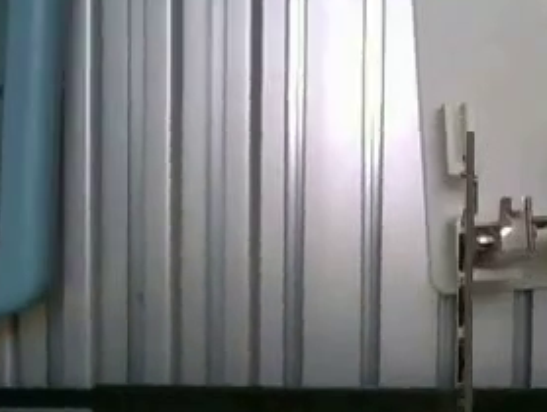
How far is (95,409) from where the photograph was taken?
389 millimetres

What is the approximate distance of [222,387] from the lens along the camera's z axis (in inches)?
15.10

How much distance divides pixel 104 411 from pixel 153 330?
0.044 metres

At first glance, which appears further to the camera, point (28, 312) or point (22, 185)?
point (28, 312)

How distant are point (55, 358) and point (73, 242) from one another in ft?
0.192

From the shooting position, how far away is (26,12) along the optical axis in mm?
372

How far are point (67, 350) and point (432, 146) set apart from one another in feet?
0.686

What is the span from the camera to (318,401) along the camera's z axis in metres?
0.377

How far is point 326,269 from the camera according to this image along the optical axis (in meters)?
0.393

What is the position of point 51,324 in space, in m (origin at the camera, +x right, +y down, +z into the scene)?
(-0.109, 0.060, 0.407)

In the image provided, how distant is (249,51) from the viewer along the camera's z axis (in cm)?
40.1

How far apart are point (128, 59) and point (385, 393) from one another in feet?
0.689

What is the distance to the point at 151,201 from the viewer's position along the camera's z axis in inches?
15.83

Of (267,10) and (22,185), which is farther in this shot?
(267,10)

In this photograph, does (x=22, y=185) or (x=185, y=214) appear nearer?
(x=22, y=185)

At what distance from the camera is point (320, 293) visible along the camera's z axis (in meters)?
0.393

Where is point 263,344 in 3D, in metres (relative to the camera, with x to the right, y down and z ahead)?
(-0.004, 0.070, 0.395)
